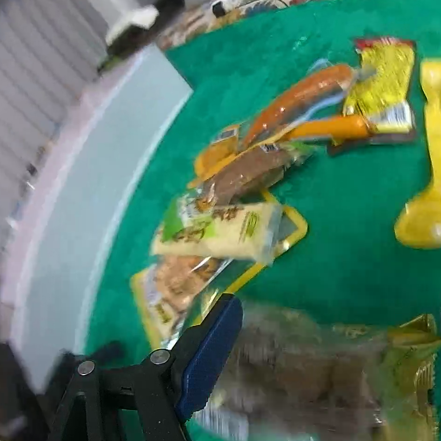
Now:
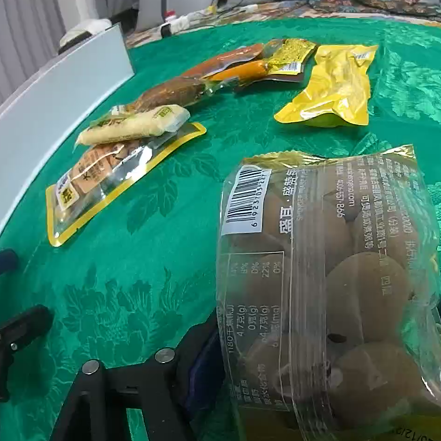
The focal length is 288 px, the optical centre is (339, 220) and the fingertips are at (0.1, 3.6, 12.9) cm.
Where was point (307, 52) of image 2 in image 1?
[408, 71]
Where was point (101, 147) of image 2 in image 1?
[184, 257]
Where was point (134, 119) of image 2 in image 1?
[216, 239]
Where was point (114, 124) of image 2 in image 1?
[192, 240]
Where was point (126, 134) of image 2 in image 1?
[212, 255]
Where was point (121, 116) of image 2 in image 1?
[197, 224]
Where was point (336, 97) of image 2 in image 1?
out of view
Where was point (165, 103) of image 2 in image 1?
[247, 198]
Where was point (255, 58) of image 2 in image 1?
[346, 97]
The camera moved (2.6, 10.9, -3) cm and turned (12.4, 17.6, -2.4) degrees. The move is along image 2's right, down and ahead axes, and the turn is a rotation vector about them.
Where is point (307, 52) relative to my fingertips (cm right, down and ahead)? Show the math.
In image 1: (408, 71)
Lens distortion: too large to triangulate
Depth by eye ≈ 27.3 cm
Right of the camera ≈ -3.5 cm
Down from the camera ≈ -18.2 cm
From the fingertips = (right, down, depth) − fingertips = (-3.5, -18.2, 27.3) − (0.1, 3.6, 12.9) = (-3.6, -21.8, 14.4) cm
If I closed now, would that point be between the fingertips? no
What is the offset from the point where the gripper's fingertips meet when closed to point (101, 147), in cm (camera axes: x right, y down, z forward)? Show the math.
In image 1: (184, 257)
Lens distortion: too large to triangulate
Depth by eye ≈ 15.9 cm
Right of the camera ≈ -18.3 cm
Down from the camera ≈ -5.7 cm
From the fingertips = (right, down, depth) − fingertips = (-18.3, -5.7, 15.9) − (0.1, 3.6, 12.9) = (-18.4, -9.3, 3.0) cm
If I closed now, would that point be between the fingertips? no
